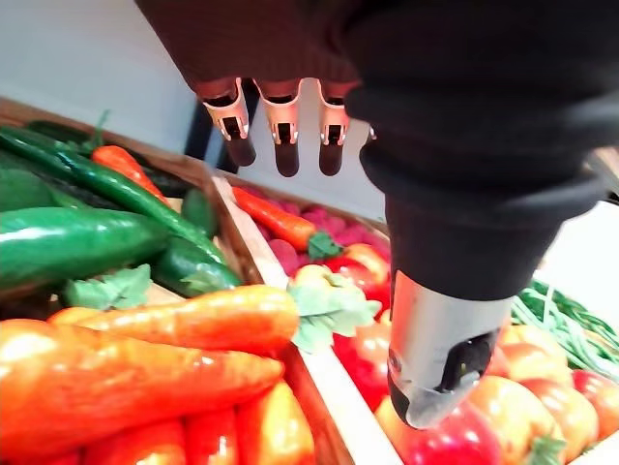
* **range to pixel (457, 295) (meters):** 0.08
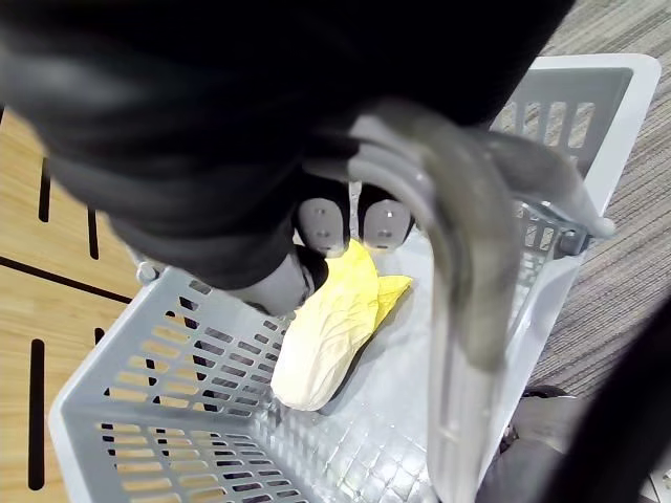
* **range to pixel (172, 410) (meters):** 0.30
